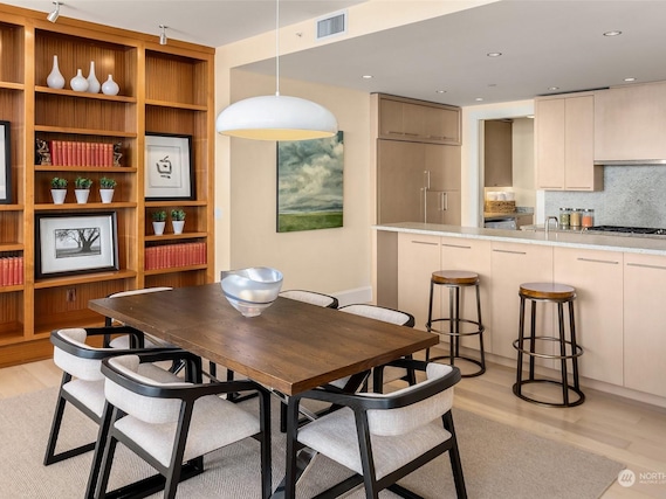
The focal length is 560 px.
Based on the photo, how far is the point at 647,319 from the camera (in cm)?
336

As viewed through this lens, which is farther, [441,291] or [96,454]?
[441,291]

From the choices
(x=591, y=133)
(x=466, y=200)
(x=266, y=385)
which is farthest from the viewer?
(x=466, y=200)

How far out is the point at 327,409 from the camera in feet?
10.7

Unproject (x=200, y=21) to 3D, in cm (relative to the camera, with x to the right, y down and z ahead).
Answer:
(-101, -175, 429)

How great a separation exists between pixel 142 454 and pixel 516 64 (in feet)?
14.1

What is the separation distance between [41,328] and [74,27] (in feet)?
7.66

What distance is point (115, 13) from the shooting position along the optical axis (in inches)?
161

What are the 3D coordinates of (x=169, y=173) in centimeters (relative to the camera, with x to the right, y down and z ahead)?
(-147, -68, 503)

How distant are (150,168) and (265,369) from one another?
3388 millimetres

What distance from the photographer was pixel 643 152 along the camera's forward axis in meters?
5.66

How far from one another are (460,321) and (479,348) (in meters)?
0.25

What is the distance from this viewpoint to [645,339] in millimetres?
3375

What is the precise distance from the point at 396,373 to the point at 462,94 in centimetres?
371

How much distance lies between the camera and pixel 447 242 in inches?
174

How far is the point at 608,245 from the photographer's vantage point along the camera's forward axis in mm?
3437

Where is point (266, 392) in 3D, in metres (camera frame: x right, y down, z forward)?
(-0.27, 0.59, 2.30)

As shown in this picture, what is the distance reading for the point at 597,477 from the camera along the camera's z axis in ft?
8.51

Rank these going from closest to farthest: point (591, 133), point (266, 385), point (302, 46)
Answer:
1. point (266, 385)
2. point (302, 46)
3. point (591, 133)

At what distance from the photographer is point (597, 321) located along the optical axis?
3.60 m

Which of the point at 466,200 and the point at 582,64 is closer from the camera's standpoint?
the point at 582,64

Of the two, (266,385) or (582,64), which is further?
(582,64)

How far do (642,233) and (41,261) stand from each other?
5.68m
